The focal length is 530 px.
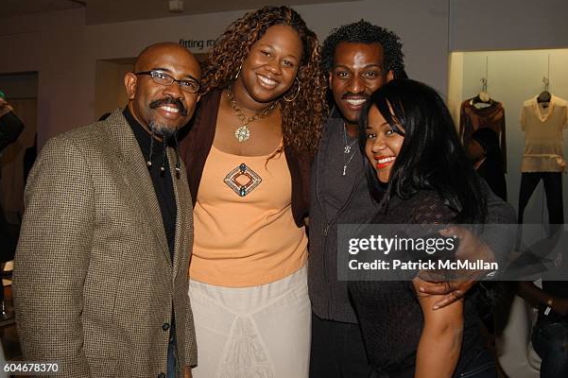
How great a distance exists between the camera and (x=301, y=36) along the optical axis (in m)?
2.15

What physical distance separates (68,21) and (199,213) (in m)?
7.72

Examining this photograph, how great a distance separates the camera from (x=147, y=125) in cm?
170

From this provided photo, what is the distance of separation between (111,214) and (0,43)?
377 inches

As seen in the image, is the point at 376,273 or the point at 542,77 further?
the point at 542,77

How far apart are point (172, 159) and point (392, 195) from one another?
0.76 m

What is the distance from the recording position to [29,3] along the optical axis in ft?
27.1

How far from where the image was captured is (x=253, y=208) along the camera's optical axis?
2032mm

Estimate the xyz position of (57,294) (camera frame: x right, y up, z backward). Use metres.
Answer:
(-0.59, -0.28, -1.38)

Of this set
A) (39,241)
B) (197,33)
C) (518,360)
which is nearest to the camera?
(39,241)

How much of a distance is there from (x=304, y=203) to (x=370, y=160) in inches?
16.2

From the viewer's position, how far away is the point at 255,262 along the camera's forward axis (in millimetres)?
2026

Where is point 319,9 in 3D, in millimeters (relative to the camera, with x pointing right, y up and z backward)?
(438, 2186, -6429)

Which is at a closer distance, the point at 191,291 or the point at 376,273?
the point at 376,273

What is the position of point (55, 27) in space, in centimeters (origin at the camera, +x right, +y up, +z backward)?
(-376, 265, -868)

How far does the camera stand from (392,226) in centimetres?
161

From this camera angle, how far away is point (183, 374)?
6.07ft

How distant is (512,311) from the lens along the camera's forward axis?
9.80 feet

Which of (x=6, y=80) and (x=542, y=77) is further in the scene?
(x=6, y=80)

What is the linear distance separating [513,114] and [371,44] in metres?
4.36

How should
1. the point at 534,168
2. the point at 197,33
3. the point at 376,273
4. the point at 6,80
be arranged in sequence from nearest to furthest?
the point at 376,273 → the point at 534,168 → the point at 197,33 → the point at 6,80

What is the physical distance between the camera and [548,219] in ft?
18.1

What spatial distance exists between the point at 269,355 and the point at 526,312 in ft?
5.73
